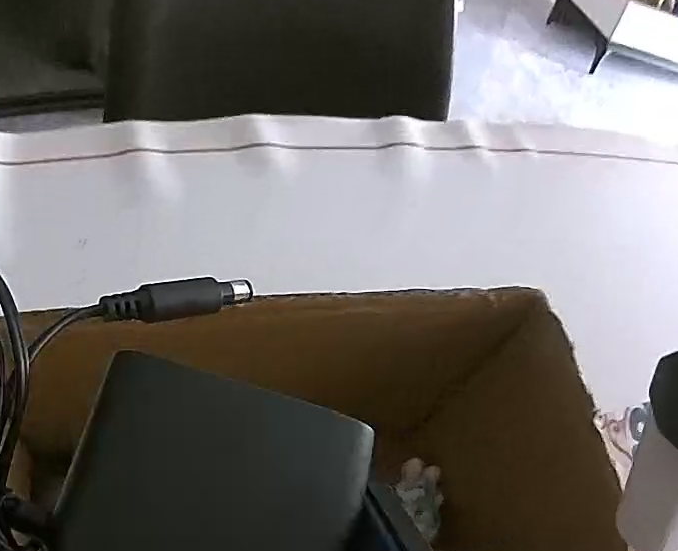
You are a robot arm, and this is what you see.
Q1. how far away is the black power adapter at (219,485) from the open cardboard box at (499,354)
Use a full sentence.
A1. Between the open cardboard box at (499,354) and the black power adapter at (219,485), the distance is 0.216 metres.

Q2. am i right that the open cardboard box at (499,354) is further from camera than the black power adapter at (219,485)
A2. Yes.

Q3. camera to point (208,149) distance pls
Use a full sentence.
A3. The photo places point (208,149) at a depth of 0.474 metres.

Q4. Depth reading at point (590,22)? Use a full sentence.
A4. The scene depth at point (590,22) is 2.322 metres.

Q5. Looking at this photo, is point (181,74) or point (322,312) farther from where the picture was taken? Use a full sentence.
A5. As for point (181,74) and point (322,312), the farther away is point (181,74).

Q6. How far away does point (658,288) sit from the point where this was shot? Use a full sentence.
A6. Point (658,288) lies at roughly 0.531 metres from the camera.

